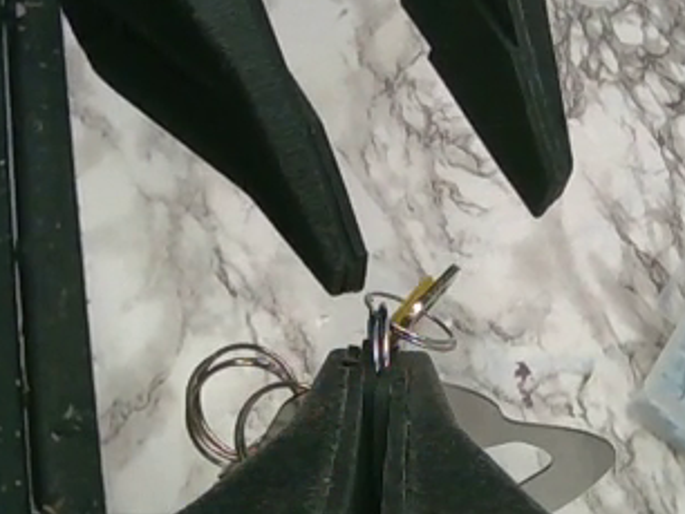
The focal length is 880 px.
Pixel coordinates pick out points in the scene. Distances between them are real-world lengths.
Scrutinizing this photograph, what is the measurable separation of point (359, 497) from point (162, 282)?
1.234 feet

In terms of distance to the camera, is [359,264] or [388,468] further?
[359,264]

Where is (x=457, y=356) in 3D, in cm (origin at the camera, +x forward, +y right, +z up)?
(44.6, 5.9, -5.1)

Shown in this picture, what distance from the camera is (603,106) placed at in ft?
1.769

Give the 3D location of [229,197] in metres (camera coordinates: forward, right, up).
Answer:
(0.478, -0.059, 0.032)

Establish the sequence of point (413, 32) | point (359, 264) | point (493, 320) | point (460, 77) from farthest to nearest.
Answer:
point (413, 32) → point (493, 320) → point (460, 77) → point (359, 264)

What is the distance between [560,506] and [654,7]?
35.9 cm

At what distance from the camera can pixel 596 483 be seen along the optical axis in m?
0.421

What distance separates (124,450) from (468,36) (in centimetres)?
29.7

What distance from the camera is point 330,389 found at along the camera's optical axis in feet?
0.396

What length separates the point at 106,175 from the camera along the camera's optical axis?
1.564 ft

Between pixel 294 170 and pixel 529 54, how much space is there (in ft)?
0.161

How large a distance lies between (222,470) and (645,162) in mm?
308

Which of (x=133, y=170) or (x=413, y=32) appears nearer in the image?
(x=133, y=170)

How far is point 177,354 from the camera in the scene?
432 mm

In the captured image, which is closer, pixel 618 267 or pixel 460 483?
pixel 460 483

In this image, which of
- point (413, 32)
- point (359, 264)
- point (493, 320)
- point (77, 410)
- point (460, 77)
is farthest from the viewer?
point (413, 32)

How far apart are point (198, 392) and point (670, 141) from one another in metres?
0.324

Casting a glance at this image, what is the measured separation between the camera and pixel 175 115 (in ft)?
0.578

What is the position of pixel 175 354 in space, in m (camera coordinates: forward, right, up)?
(0.432, -0.079, -0.047)

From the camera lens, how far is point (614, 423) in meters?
0.438

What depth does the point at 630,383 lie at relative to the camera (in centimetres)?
44.9

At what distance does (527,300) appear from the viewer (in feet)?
1.531
